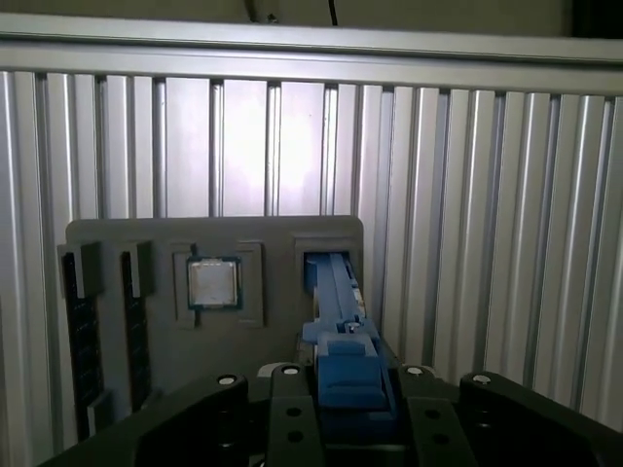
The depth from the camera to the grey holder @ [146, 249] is 25.3 cm.
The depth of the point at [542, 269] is 28.3 cm.
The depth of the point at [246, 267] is 25.9 cm.
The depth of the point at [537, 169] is 27.3 cm.
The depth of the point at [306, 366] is 12.3 cm.
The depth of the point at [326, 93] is 26.3 cm.
